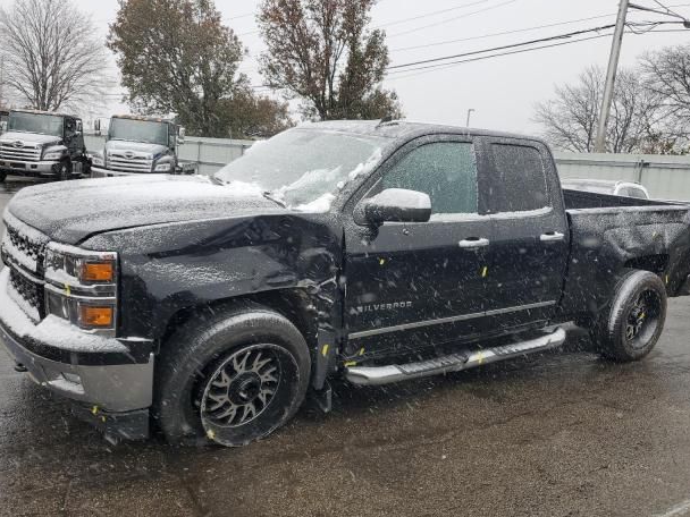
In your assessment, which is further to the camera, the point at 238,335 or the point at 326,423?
the point at 326,423

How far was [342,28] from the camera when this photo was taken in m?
29.0

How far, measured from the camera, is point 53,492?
2.82 metres

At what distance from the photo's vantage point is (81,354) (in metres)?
2.77

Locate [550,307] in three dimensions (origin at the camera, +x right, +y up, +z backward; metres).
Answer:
(1.54, -0.37, -4.67)

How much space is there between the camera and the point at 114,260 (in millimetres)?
2766

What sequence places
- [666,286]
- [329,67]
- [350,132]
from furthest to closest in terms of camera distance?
[329,67]
[666,286]
[350,132]

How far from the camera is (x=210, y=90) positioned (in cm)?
3435

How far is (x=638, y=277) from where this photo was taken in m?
5.18

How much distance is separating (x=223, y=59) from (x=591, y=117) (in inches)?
1366

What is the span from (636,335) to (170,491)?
4220 mm

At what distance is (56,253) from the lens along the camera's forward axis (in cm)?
285

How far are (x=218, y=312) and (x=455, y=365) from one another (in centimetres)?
166

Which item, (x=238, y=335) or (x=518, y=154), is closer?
(x=238, y=335)

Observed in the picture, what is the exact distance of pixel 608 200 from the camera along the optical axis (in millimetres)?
6049

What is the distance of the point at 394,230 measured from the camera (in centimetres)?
365

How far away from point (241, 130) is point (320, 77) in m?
7.83

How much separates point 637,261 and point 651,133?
41137 millimetres

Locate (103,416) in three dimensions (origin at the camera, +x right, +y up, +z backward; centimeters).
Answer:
(-114, -75, -292)

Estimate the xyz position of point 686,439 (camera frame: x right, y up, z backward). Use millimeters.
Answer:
(2106, -1118, -3842)

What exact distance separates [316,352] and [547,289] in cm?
198

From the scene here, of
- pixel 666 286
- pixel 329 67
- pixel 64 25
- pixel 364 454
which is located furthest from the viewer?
pixel 64 25

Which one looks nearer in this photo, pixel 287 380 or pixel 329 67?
pixel 287 380
